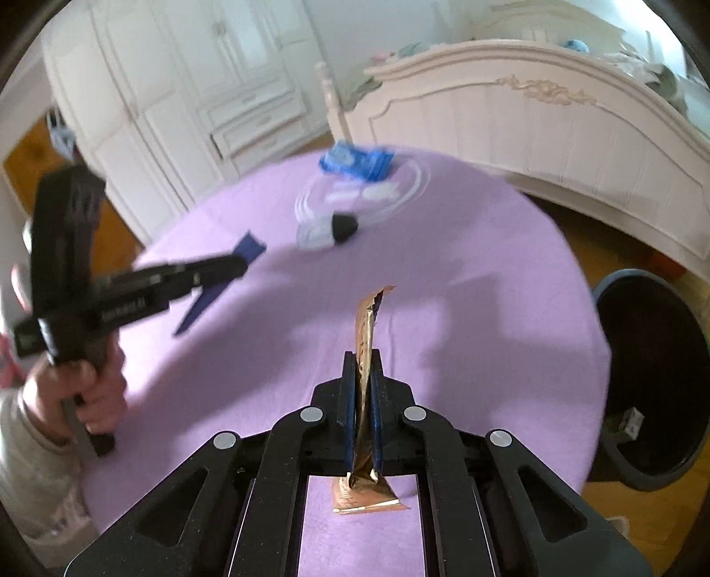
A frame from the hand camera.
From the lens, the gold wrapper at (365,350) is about 0.11 metres away.
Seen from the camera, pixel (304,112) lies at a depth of 2.02 metres.
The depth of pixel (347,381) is 0.10 metres.
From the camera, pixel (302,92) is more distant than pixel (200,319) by 1.71 metres.
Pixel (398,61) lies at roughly 0.70 metres from the camera.
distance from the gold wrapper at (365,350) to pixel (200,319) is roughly 0.18 metres
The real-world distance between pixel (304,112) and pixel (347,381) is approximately 2.59 metres.
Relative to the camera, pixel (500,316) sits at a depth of 0.14 metres.
